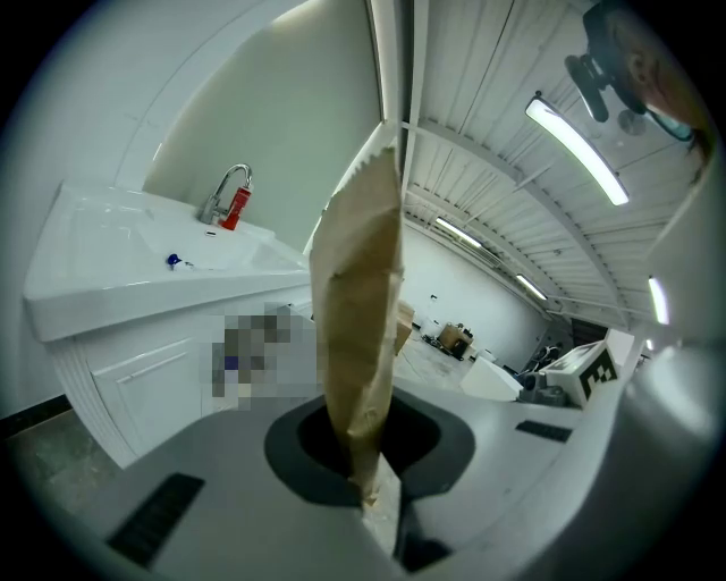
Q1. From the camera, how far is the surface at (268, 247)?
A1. around 81.0 centimetres

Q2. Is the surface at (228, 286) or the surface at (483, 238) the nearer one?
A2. the surface at (228, 286)

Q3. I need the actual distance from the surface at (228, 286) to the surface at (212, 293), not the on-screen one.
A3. around 3.5 centimetres

